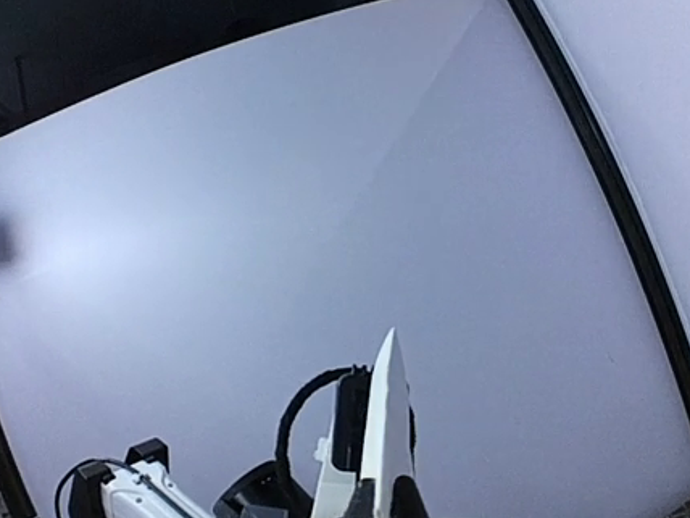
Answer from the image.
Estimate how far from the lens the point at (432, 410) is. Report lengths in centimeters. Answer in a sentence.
From where the picture was taken, the point at (432, 410) is about 73.5 centimeters away.
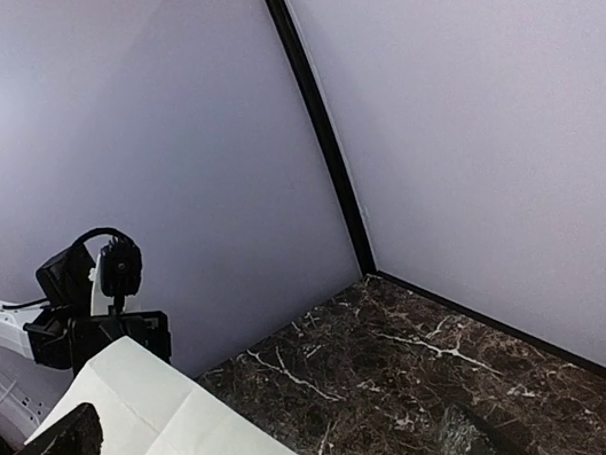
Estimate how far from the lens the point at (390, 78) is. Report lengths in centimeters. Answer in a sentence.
From where the picture was taken, the point at (390, 78) is about 64.1 centimeters away.
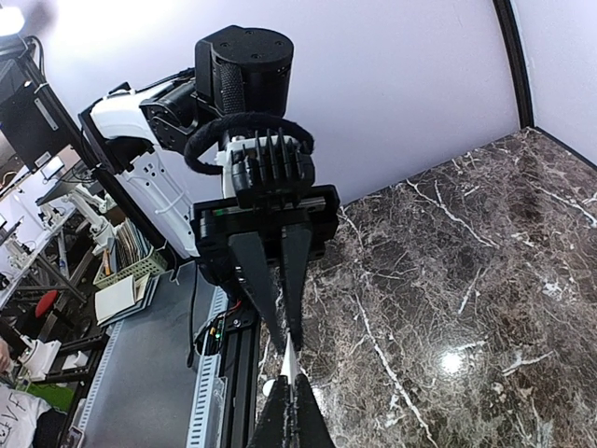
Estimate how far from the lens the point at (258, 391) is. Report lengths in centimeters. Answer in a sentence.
From where the picture was taken, the point at (258, 391) is about 44.4 centimeters away.
